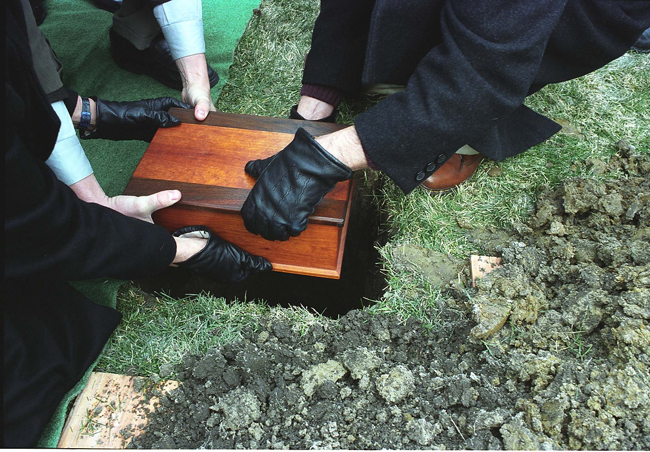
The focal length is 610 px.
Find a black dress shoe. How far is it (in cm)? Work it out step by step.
Position in the image: (152, 61)
Edges: (111, 46), (213, 84)
Size in pixels = sqrt((213 - 111)^2 + (84 - 46)^2) = 109 px
Physical size: about 26.8 cm
Depth = focal length * physical size / size in pixels = 610 * 26.8 / 109 = 150.0 cm
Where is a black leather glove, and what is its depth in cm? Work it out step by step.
Position in the image: (290, 188)
Edges: (252, 231), (323, 149)
Size in pixels = sqrt((323 - 252)^2 + (231 - 149)^2) = 108 px
Physical size: about 16.7 cm
Depth = focal length * physical size / size in pixels = 610 * 16.7 / 108 = 94.3 cm
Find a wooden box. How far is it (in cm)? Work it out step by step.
Position in the image: (229, 186)
Edges: (153, 140), (343, 243)
Size in pixels = sqrt((343 - 153)^2 + (243 - 140)^2) = 216 px
Physical size: about 37.0 cm
Depth = focal length * physical size / size in pixels = 610 * 37.0 / 216 = 104.5 cm
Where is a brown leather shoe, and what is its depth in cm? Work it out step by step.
Position in the image: (453, 172)
Edges: (426, 188), (482, 155)
Size in pixels = sqrt((482 - 426)^2 + (188 - 155)^2) = 65 px
Physical size: about 12.5 cm
Depth = focal length * physical size / size in pixels = 610 * 12.5 / 65 = 117.3 cm
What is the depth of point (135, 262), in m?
0.904
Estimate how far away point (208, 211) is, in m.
1.000
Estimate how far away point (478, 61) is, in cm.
82.7
